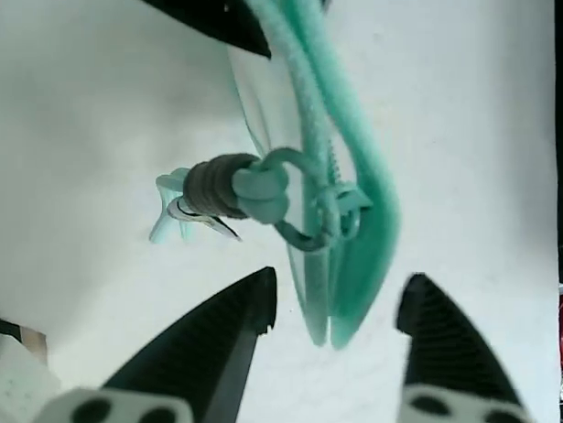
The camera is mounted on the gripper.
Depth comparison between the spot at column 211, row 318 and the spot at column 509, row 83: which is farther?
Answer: the spot at column 509, row 83
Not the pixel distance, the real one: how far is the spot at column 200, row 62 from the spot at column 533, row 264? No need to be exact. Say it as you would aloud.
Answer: thirty-eight centimetres
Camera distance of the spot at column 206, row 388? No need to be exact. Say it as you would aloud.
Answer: eight centimetres
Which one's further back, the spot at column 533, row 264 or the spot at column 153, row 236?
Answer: the spot at column 533, row 264
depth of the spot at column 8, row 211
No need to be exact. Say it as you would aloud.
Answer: twenty-three centimetres
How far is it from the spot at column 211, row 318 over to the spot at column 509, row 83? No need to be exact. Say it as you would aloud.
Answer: thirty-nine centimetres
